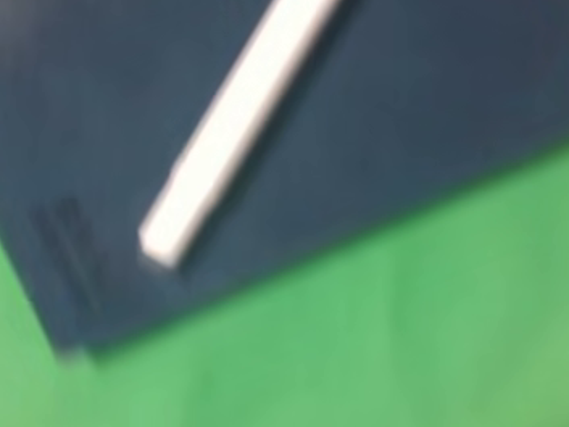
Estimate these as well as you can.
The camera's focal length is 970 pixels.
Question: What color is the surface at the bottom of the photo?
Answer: Bright green

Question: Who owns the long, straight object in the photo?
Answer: Can't tell from the photo

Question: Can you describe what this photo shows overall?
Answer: The photo is a blurry close-up of a flat, dark blue item with a corner visible, lying on a bright green surface. A long, straight white object lies across the dark blue item and runs out of the top of the view.

Question: i need the depth for the point at (269, 70)
Give it in m. No need to be exact. Format: JSON
Answer: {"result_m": 0.32}

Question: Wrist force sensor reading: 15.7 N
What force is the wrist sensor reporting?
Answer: The wrist sensor is reporting a force of 15.7 N.

Question: If I'm looking through this camera, how far away is the navy notebook at (68, 60)? Give it in m. No need to be exact. Format: JSON
Answer: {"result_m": 0.34}

